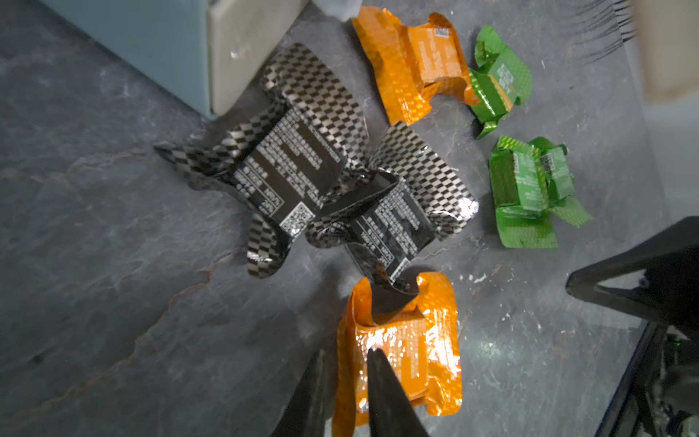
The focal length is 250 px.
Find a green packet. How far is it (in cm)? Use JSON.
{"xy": [530, 173], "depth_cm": 18.5}
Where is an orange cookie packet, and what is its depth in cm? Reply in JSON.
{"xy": [416, 339], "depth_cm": 11.5}
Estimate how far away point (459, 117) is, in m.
0.183
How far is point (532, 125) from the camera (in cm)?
23.5
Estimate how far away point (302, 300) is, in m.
0.110
